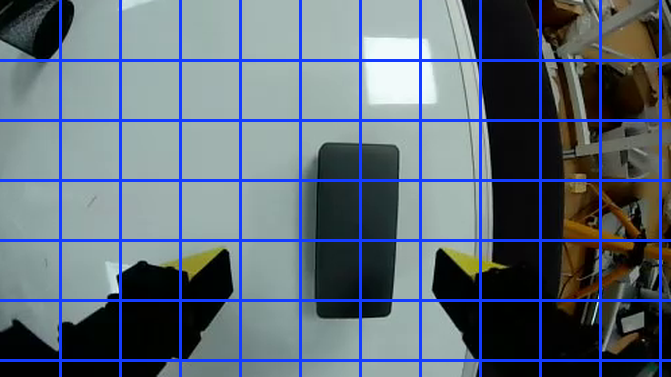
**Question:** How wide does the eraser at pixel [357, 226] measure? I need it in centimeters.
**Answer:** 4.7 cm

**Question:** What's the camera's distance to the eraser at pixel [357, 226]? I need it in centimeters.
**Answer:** 15.8 cm

